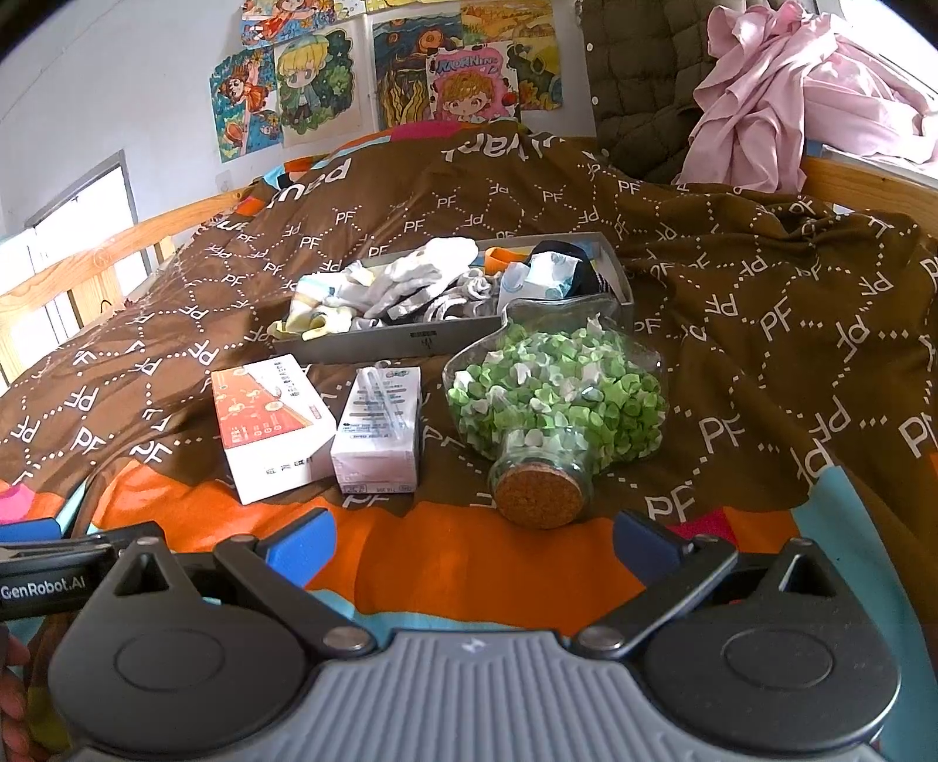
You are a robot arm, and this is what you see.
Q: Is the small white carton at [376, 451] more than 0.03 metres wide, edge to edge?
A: Yes.
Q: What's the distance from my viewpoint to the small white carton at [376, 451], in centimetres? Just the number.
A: 26.2
